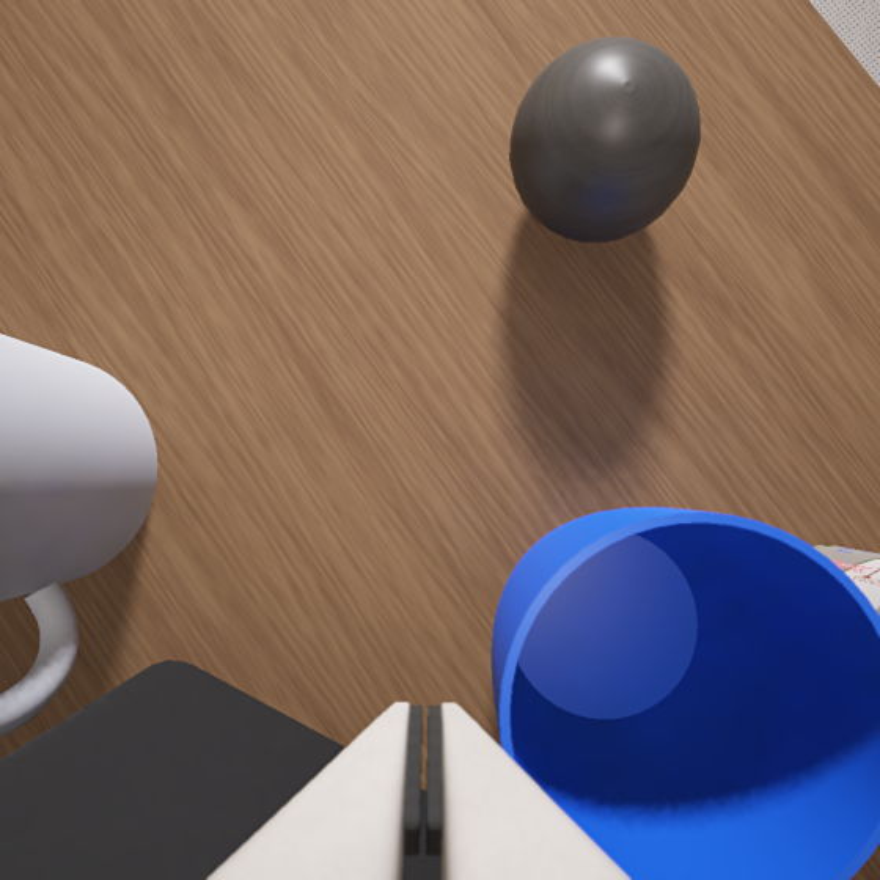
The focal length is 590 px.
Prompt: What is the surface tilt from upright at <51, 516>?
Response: about 1°

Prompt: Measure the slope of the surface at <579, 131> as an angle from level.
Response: about 35°

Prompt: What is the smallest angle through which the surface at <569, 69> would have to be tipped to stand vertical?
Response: about 52°

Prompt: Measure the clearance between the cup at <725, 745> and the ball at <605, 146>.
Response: about 0.08 m

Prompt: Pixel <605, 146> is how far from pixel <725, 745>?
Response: about 0.17 m

